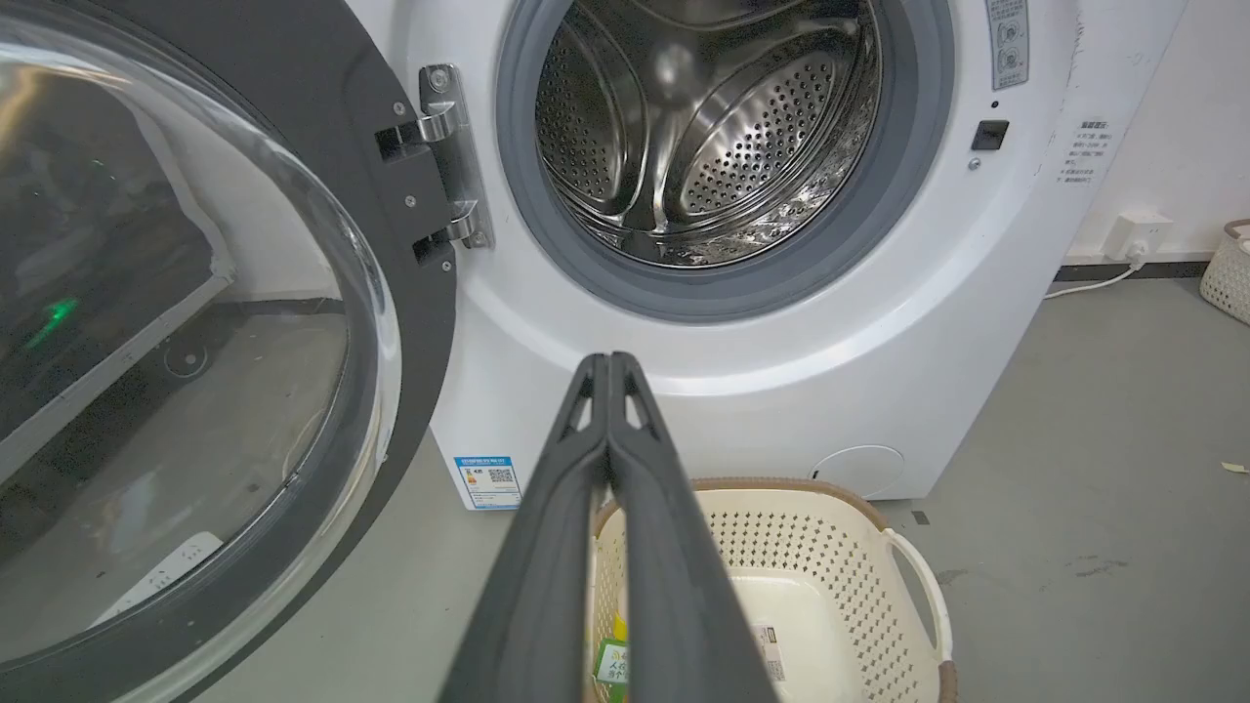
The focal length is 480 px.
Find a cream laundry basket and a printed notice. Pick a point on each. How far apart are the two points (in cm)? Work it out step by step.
Cream laundry basket: pixel (805, 538), depth ≈ 52.9 cm
Printed notice: pixel (488, 476), depth ≈ 58.4 cm
Gap across the image ≈ 37.2 cm
Depth gap = 58.4 − 52.9 = 5.5 cm
Distance = √(gap across the image² + depth gap²) = √(37.2² + 5.5²) = 37.6 cm
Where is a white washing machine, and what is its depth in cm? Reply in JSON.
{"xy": [492, 230], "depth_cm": 40.6}
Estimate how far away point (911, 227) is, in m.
0.40
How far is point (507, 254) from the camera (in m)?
0.42
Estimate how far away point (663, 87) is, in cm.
66.5
